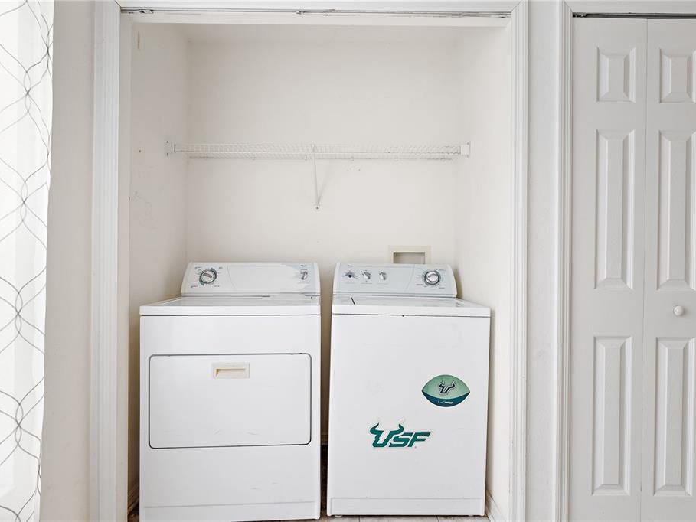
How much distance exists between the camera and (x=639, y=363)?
169cm

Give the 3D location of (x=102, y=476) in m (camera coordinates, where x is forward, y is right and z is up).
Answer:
(1.72, -0.86, -0.76)

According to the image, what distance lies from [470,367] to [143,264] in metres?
1.39

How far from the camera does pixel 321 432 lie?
2.56 metres

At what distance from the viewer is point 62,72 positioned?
5.02 feet

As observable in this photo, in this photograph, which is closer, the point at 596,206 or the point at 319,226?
the point at 596,206

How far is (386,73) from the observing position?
2568 millimetres

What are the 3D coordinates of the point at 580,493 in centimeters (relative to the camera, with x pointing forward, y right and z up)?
(171, 82, -82)

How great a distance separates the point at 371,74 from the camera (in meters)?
2.57

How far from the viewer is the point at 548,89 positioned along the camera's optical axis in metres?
1.69

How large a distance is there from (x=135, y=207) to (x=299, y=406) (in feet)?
3.33

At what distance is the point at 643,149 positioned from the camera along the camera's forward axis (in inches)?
66.2

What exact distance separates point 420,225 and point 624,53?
3.90 ft

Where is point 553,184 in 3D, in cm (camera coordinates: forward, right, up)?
(169, 72, 27)

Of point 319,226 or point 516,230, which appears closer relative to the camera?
point 516,230

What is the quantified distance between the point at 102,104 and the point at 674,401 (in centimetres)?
227

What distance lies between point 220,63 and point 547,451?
2349 mm

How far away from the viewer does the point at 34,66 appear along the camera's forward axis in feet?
4.19

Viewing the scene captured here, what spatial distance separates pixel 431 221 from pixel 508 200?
859 millimetres

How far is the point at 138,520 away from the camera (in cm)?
188

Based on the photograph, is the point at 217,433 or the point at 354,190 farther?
the point at 354,190
